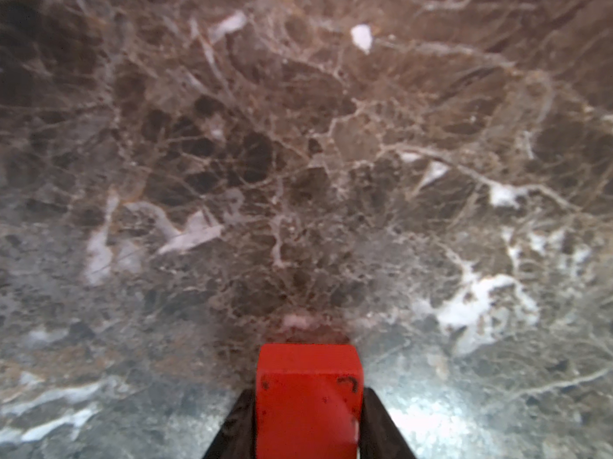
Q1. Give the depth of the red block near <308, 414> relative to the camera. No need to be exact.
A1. Approx. 8 cm

